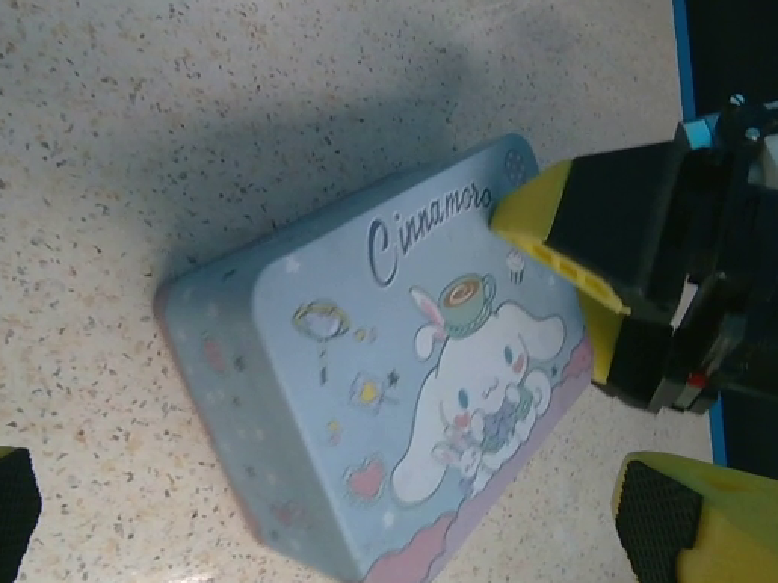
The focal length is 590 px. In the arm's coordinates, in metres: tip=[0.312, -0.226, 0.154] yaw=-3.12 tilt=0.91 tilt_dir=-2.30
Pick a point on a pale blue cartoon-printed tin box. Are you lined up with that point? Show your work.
Pale blue cartoon-printed tin box: pixel (378, 358)
Where the gripper would land if lowered straight down: (48, 409)
Gap right in the image ~ 0.085 m
Gap up in the image ~ 0.017 m
Image right, in the arm's axes = (cos(yaw), sin(yaw)) = (cos(-3.12), sin(-3.12)) = (-1.000, -0.022)
Image up, in the arm's axes = (-sin(yaw), cos(yaw)) = (0.022, -1.000)
Move = gap right * image right + gap up * image up = 0.085 * (-1.000, -0.022) + 0.017 * (0.022, -1.000) = (-0.085, -0.019) m
New position = tip + move = (0.312, -0.226) + (-0.085, -0.019) = (0.227, -0.245) m
Distance to move = sqrt((-0.085)**2 + (-0.019)**2) = 0.087 m
Lined up (within 0.02 m)? 0.087 >= 0.02, so no
